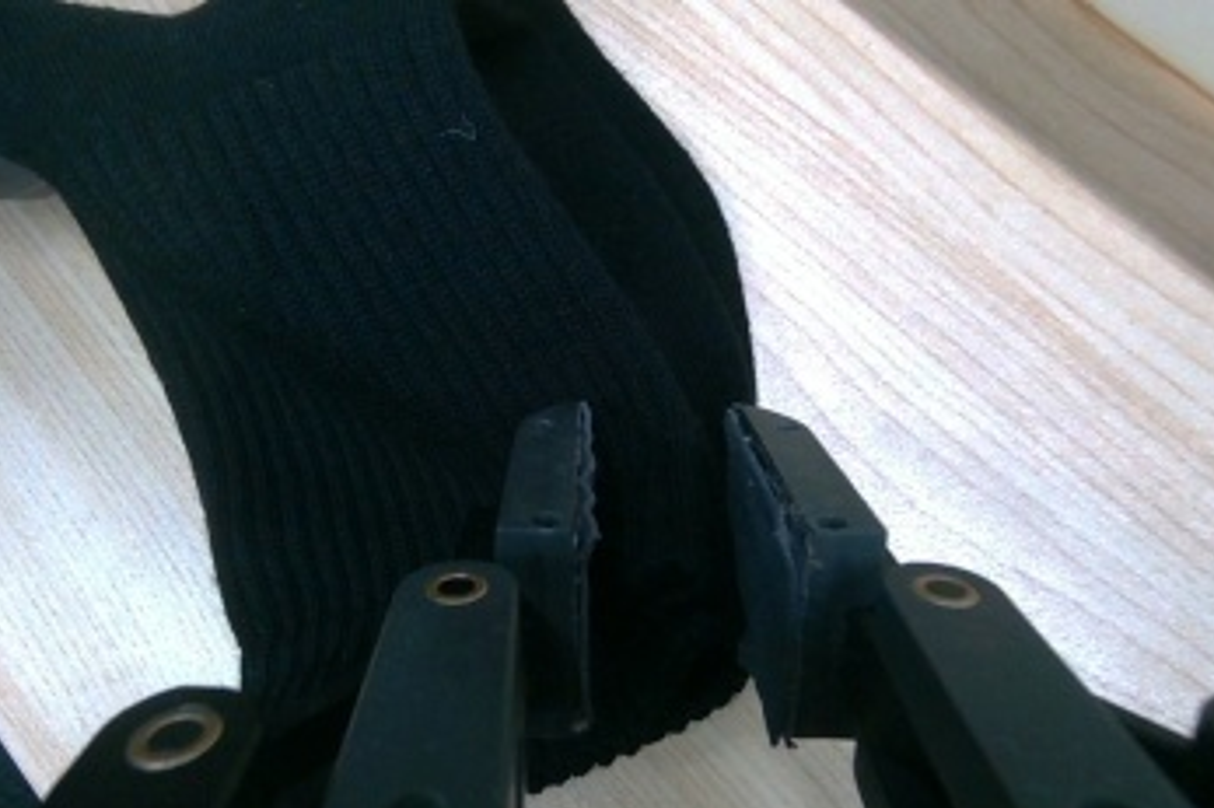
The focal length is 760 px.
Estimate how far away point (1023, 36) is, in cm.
12.9
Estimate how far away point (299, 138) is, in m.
0.105
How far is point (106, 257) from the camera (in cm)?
10.8
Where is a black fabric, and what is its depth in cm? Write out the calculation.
Location: (397, 211)
Edges: (178, 418), (663, 133)
Apparent size = √((663 - 178)² + (418 - 133)²) = 563 px
Physical size ≈ 8.5 cm
Depth = focal length · physical size / apparent size = 760 · 8.5 / 563 = 11.5 cm
